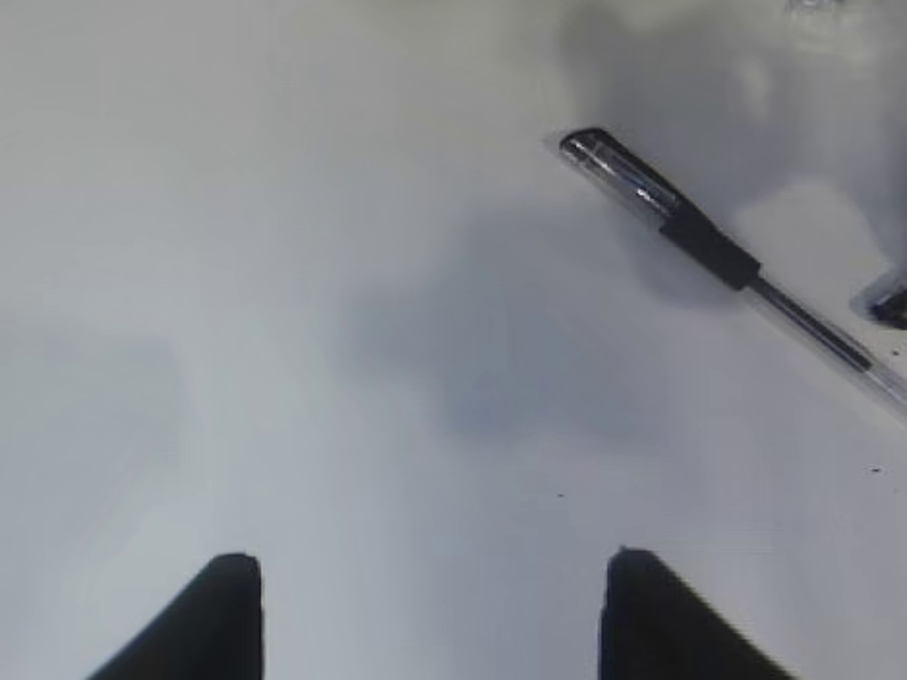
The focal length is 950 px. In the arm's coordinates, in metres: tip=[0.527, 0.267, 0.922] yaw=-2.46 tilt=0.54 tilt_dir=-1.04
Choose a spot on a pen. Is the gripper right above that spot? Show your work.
Pen: pixel (592, 149)
Spot straight below the gripper: (374, 571)
Gap right in the image ≈ 0.061 m
Gap up in the image ≈ 0.123 m
Image right, in the arm's axes = (cos(yaw), sin(yaw)) = (cos(-2.46), sin(-2.46)) = (-0.777, -0.630)
Image up, in the arm's axes = (-sin(yaw), cos(yaw)) = (0.630, -0.777)
Move = gap right × image right + gap up × image up = 0.061 × (-0.777, -0.630) + 0.123 × (0.630, -0.777) = (0.030, -0.134) m
Target = tip + move = (0.527, 0.267) + (0.030, -0.134) = (0.557, 0.133) m
Length of the move = √(0.030² + (-0.134)²) = 0.137 m
Lined up (within 0.02 m)? 0.137 ≥ 0.02, so no
